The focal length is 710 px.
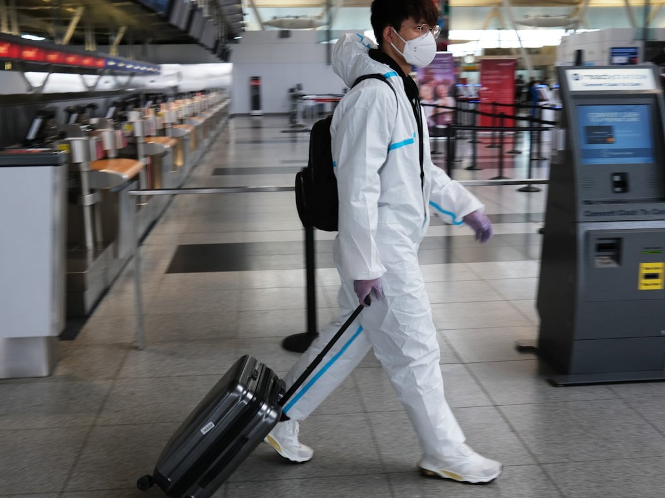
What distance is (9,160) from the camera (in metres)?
3.14

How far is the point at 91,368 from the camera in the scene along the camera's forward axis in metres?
3.40

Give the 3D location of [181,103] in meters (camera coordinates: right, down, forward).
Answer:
(-2.70, -2.62, 12.67)

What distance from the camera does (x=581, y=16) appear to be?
34918 millimetres

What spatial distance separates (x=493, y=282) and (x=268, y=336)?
175cm

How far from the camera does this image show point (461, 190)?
250cm

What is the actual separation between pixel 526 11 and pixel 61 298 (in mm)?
35462

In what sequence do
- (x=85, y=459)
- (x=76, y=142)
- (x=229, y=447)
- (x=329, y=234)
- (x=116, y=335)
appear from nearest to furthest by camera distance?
1. (x=229, y=447)
2. (x=85, y=459)
3. (x=116, y=335)
4. (x=76, y=142)
5. (x=329, y=234)

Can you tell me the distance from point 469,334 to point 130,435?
1866 mm

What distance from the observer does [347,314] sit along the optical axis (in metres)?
2.39

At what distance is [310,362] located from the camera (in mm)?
2427

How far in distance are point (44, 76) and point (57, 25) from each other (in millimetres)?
709

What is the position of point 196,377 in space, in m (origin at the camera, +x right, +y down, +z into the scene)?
(-0.63, 0.59, 3.27)

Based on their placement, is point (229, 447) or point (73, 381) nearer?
point (229, 447)

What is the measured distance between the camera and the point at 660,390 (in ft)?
9.88

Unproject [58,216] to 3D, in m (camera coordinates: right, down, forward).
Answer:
(-1.24, -0.14, 3.20)

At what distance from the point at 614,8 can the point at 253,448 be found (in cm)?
3807

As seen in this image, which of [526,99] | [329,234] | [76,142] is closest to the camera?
[76,142]

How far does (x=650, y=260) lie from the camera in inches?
119

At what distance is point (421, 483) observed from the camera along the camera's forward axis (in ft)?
7.63

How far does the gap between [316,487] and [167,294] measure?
8.58 feet

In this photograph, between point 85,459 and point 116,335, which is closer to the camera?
point 85,459

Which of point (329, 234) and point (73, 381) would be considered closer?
point (73, 381)
